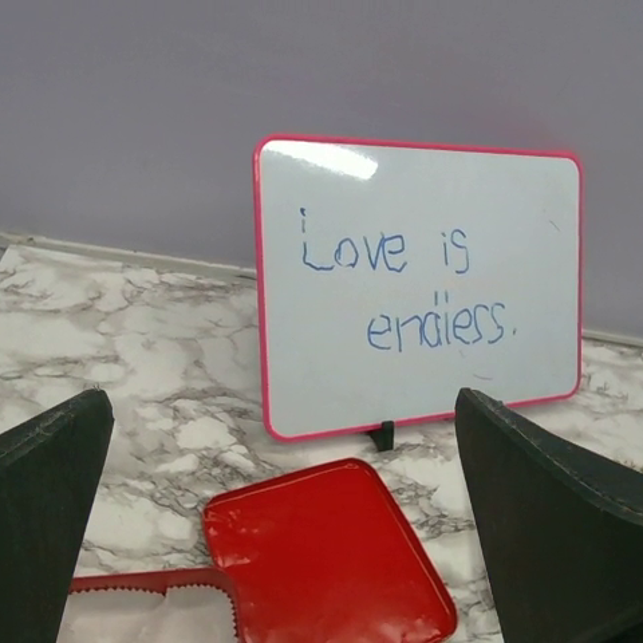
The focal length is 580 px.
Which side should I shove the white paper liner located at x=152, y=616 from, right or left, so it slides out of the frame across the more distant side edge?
left
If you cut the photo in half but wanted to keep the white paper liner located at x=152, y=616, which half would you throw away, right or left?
right
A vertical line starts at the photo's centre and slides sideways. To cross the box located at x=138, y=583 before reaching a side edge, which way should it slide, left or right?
left
